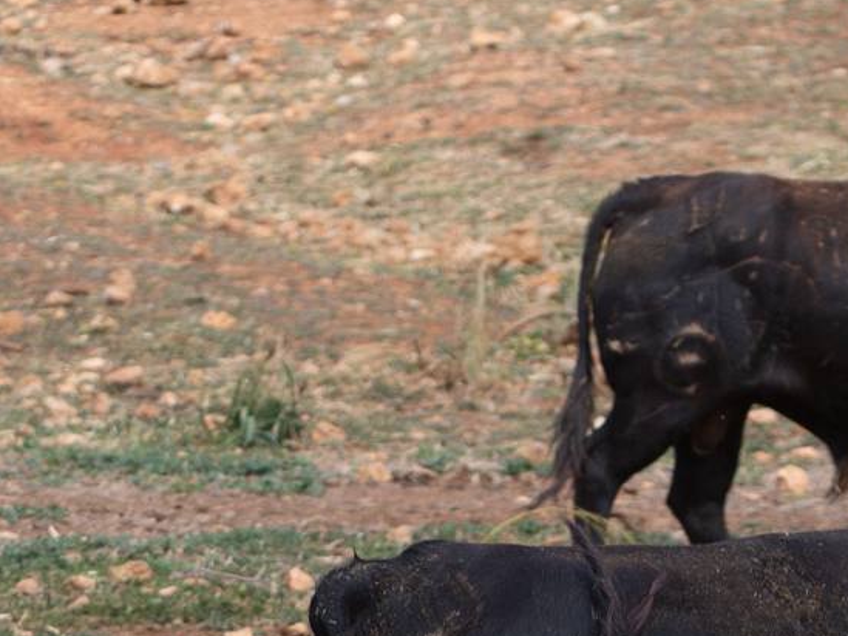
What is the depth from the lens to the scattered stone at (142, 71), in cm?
3803.1
